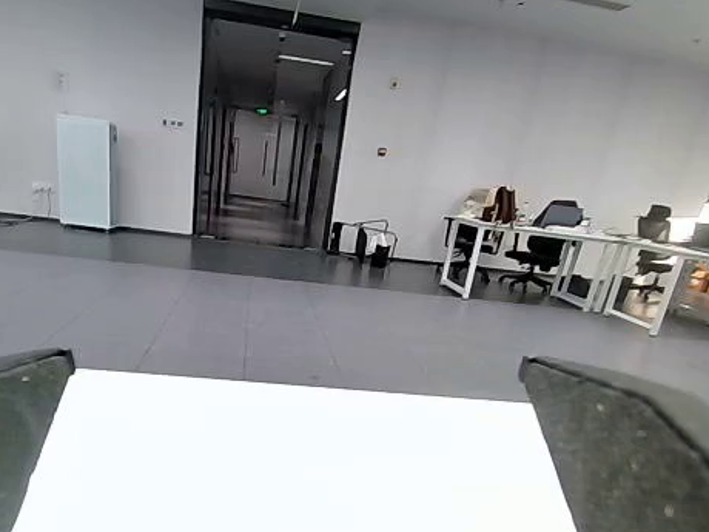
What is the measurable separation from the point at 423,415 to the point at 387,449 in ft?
0.242

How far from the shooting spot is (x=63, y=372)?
0.286 ft

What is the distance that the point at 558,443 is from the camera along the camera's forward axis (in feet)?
0.281

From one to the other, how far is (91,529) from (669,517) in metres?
0.268

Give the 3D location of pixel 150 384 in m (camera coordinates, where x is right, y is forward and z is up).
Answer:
(-0.180, 0.387, -0.104)

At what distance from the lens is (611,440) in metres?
0.073

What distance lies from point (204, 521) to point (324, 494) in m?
0.081

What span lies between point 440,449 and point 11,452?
0.347 m

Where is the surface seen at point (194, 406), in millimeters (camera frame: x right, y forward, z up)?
(-132, 365, -116)

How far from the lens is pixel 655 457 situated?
6.4 centimetres

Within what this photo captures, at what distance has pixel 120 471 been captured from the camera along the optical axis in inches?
10.74

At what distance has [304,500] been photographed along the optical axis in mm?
282

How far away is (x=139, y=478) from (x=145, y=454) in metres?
0.027

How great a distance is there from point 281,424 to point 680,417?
33.3 cm

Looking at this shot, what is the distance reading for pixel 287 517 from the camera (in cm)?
26.3

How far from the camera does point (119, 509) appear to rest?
242 mm

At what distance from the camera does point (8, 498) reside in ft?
0.221

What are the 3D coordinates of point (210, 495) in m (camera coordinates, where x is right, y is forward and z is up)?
(-0.090, 0.269, -0.143)
